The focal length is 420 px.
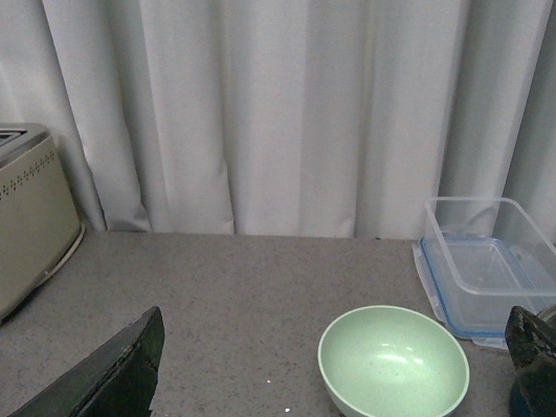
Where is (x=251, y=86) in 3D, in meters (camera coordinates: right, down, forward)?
(-0.035, -0.163, 0.564)

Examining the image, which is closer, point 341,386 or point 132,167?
point 341,386

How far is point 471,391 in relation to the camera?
0.40 m

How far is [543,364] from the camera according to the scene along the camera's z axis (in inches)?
3.28

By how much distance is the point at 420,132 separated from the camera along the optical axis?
57.5 centimetres

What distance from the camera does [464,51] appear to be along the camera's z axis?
0.55 metres

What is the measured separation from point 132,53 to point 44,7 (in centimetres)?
11.0

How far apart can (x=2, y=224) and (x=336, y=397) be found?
1.438 ft

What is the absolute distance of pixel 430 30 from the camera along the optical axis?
0.51 meters

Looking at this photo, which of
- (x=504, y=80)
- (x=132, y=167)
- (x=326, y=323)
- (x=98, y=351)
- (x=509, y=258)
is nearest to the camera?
(x=98, y=351)

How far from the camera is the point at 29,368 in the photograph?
1.472ft

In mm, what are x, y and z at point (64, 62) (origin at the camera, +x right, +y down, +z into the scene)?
(-277, -189, 554)

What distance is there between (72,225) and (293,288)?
1.199ft

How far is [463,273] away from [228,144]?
1.265ft

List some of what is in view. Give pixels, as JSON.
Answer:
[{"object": "clear lidded container", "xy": [493, 264]}]

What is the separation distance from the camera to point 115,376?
0.252 feet

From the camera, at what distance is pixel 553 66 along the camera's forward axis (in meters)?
0.54

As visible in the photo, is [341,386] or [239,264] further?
[239,264]
